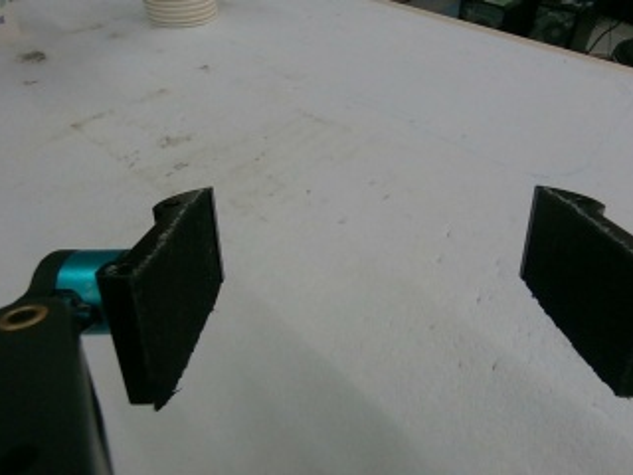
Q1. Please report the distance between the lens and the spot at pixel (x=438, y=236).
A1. About 22.0 cm from the camera.

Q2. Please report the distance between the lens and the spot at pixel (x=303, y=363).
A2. About 17.2 cm from the camera.

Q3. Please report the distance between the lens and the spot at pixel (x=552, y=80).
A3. About 34.6 cm from the camera.

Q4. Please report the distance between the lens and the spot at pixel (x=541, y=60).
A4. About 37.3 cm from the camera.

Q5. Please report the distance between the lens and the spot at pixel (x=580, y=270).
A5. About 8.6 cm from the camera.

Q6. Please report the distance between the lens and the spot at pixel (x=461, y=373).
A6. About 16.6 cm from the camera.

